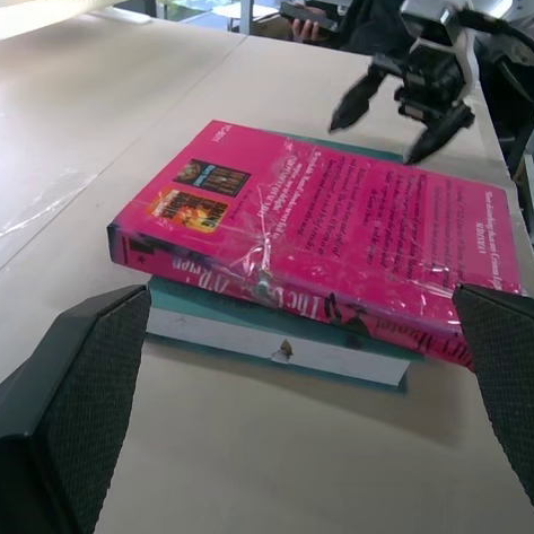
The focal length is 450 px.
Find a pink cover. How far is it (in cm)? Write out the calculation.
Location: (315, 232)
Opposite edges: (151, 181), (520, 287)
Apparent size = sqrt((520 - 151)**2 + (287 - 181)**2) = 384 px
Physical size ~ 22.4 cm
Distance from the camera = focal length * physical size / apparent size = 450 * 22.4 / 384 = 26.2 cm
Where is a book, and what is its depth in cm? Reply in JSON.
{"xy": [189, 314], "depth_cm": 24.5}
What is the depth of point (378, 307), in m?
0.223
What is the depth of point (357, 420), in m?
0.233
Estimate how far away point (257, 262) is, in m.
0.239
